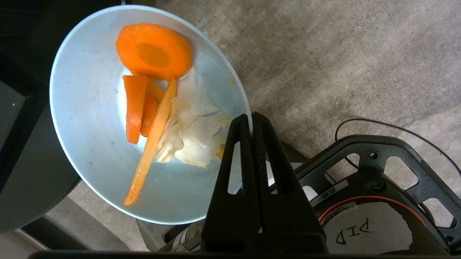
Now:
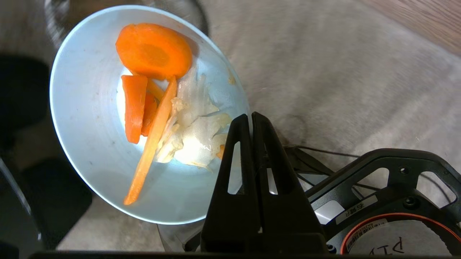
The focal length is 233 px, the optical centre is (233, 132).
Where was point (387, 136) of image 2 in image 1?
[437, 73]
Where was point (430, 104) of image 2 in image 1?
out of view
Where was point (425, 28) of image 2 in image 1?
out of view
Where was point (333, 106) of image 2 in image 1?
[383, 38]
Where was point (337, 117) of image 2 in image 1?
[386, 50]
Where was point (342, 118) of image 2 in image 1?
[391, 52]
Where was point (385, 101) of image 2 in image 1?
[441, 32]
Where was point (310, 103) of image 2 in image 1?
[359, 34]
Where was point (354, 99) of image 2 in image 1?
[408, 29]
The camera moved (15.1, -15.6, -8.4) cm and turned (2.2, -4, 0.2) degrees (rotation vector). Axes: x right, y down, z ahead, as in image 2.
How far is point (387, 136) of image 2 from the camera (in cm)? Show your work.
Match in image 1: (437, 73)
Lens distortion: small
Corrected for the turn = (437, 73) rotated by (-2.2, 4, -0.2) degrees = (465, 78)
Shift in x = 465 - 387 = 78 px
Pixels from centre = 465 - 233 = 232 px
Depth = (focal length × move right - pixels from centre × move ahead) / shift = (233 × 15.1 - 232 × (-8.4)) / 78 = (3518.3 - (-1948.8)) / 78 = 5467.1 / 78 = 70.1 cm
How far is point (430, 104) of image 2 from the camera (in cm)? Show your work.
Match in image 1: out of view, so can't triangulate
Depth ≈ 64.2 cm
